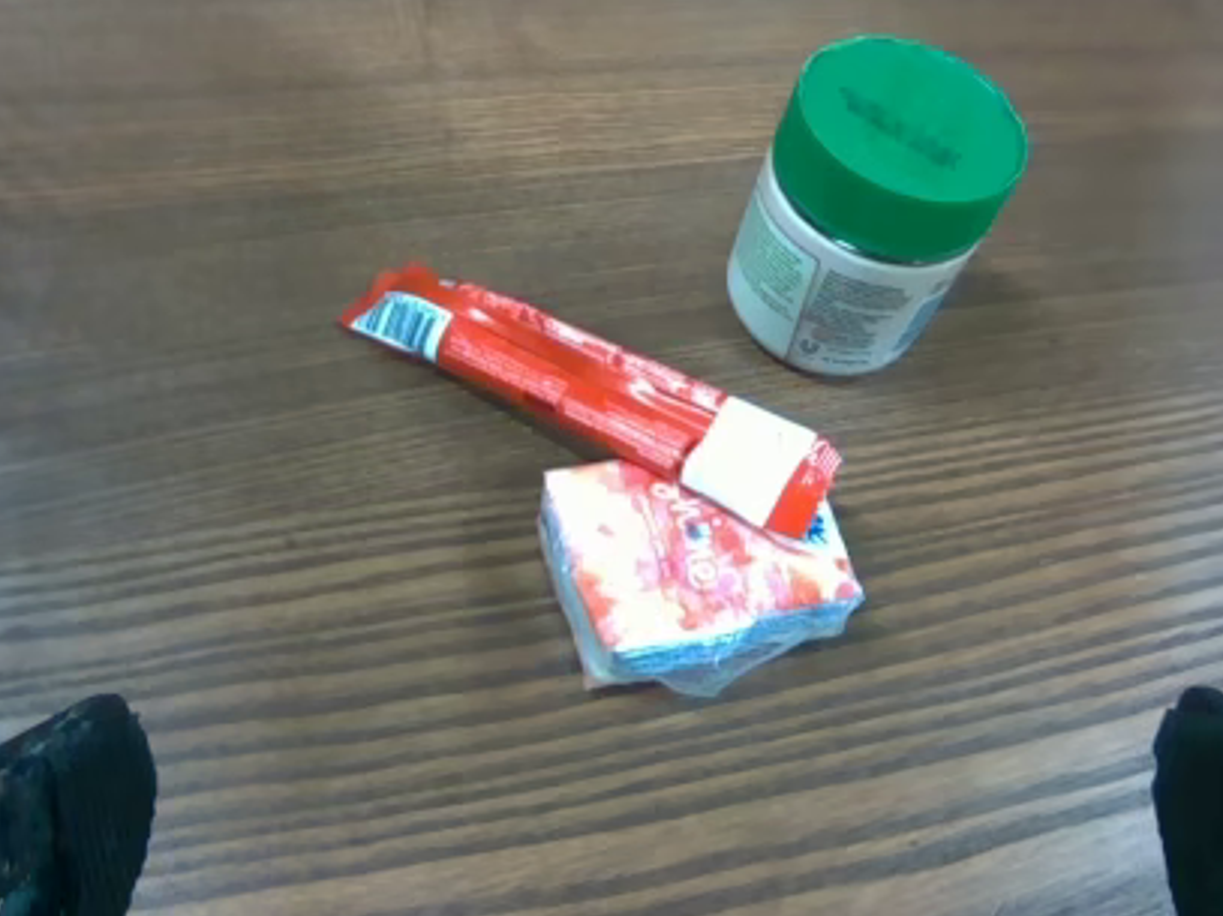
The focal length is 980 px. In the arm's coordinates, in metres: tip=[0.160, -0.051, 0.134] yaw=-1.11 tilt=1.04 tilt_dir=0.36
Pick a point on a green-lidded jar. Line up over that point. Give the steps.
Green-lidded jar: pixel (899, 157)
Where the gripper would land: (542, 907)
Error right in the picture: about 0.076 m
Error up in the picture: about 0.168 m
Picture right, in the arm's axes = (cos(yaw), sin(yaw)) = (cos(-1.11), sin(-1.11)) = (0.445, -0.896)
Picture up, in the arm's axes = (-sin(yaw), cos(yaw)) = (0.896, 0.445)
Move = error right * picture right + error up * picture up = 0.076 * (0.445, -0.896) + 0.168 * (0.896, 0.445) = (0.184, 0.007) m
Goal = tip + move = (0.160, -0.051) + (0.184, 0.007) = (0.344, -0.044) m
Distance to move = sqrt(0.184^2 + 0.007^2) = 0.184 m
Lined up before the move (within 0.02 m)? 0.184 >= 0.02, so no
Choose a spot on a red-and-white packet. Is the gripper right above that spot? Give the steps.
Red-and-white packet: pixel (671, 424)
Where the gripper would land: (542, 907)
Error right in the picture: about 0.024 m
Error up in the picture: about 0.110 m
Picture right, in the arm's axes = (cos(yaw), sin(yaw)) = (cos(-1.11), sin(-1.11)) = (0.445, -0.896)
Picture up, in the arm's axes = (-sin(yaw), cos(yaw)) = (0.896, 0.445)
Move = error right * picture right + error up * picture up = 0.024 * (0.445, -0.896) + 0.110 * (0.896, 0.445) = (0.109, 0.027) m
Goal = tip + move = (0.160, -0.051) + (0.109, 0.027) = (0.269, -0.024) m
Distance to move = sqrt(0.109^2 + 0.027^2) = 0.112 m
Lined up (within 0.02 m)? 0.112 >= 0.02, so no
